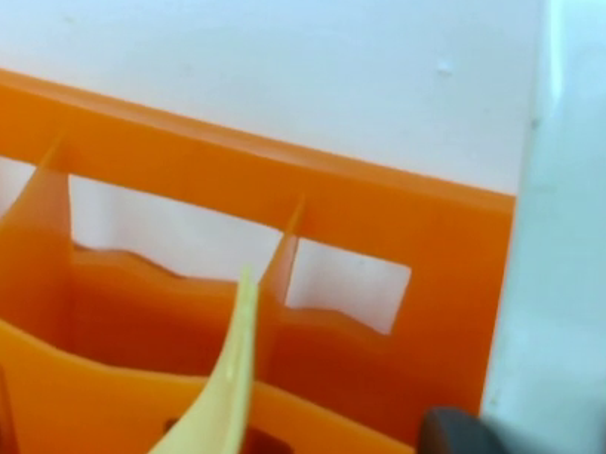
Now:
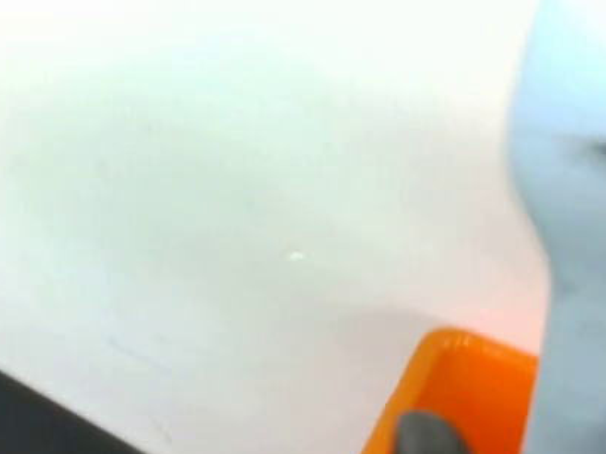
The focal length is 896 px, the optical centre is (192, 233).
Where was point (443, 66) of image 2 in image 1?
out of view
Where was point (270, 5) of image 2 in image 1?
out of view
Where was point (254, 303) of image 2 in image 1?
out of view
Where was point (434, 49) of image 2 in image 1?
out of view
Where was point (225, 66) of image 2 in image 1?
out of view
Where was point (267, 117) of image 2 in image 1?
out of view
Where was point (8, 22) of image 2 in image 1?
out of view
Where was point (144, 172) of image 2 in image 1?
out of view
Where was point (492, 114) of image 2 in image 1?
out of view
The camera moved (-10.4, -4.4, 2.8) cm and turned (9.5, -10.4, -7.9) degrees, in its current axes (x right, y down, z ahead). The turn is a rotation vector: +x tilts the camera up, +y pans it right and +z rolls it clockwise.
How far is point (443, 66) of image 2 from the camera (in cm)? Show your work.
Same point in image 1: out of view, so can't triangulate
Depth ≈ 20.2 cm
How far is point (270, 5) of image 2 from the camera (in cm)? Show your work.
Same point in image 1: out of view, so can't triangulate
Depth ≈ 21.8 cm
